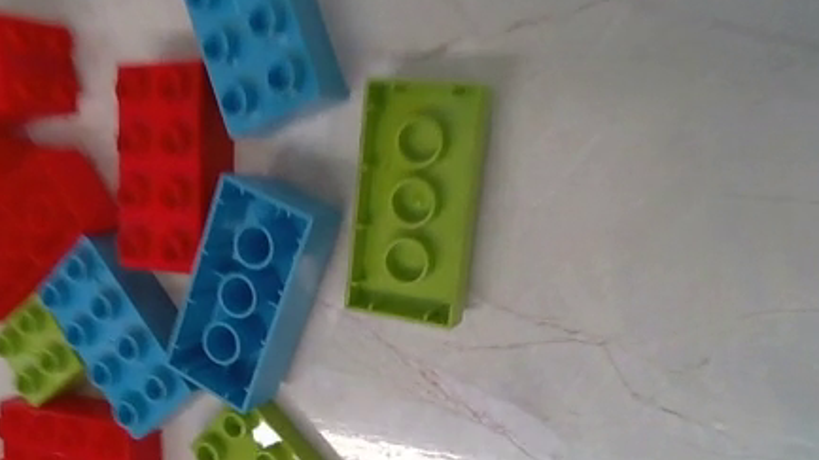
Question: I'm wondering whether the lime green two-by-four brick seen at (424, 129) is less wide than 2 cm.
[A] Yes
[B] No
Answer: [B] No

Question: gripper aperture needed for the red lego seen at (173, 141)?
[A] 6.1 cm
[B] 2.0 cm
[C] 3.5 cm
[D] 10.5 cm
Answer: [C] 3.5 cm

